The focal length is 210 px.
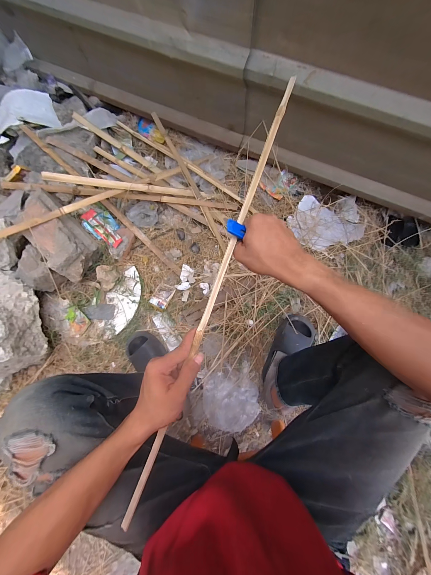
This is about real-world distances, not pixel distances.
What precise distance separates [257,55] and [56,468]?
1.01m

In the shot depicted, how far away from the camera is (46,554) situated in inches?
9.84

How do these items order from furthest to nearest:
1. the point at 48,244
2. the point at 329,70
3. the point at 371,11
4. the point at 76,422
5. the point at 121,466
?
the point at 48,244 → the point at 329,70 → the point at 371,11 → the point at 76,422 → the point at 121,466

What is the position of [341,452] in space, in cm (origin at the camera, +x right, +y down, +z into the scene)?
(20.4, 26.7, 34.1)

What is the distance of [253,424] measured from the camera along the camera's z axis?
72.7 cm

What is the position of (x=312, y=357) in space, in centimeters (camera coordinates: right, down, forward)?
(23.1, 16.8, 50.4)

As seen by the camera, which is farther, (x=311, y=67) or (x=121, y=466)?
(x=311, y=67)

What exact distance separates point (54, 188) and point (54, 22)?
630 mm

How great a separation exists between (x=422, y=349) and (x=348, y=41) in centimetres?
72.1

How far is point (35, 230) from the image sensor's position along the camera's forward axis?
69.6 centimetres

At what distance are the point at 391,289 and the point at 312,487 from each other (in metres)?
0.73

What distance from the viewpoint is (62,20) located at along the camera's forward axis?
0.78 m

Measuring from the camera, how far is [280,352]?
27.90 inches

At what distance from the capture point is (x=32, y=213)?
0.74 metres

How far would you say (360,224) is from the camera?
82.4 cm

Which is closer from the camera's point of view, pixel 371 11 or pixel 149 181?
pixel 371 11

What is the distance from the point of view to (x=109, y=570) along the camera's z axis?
63.6 centimetres

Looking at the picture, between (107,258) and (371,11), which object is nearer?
(371,11)

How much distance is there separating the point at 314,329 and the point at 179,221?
66.8 centimetres

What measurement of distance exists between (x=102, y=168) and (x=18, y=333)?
2.218 feet

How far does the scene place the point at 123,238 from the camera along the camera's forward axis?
822 mm

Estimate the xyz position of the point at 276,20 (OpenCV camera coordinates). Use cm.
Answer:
(15.2, -66.7, 52.8)

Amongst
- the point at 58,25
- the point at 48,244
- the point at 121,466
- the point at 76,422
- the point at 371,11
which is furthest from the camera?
the point at 58,25
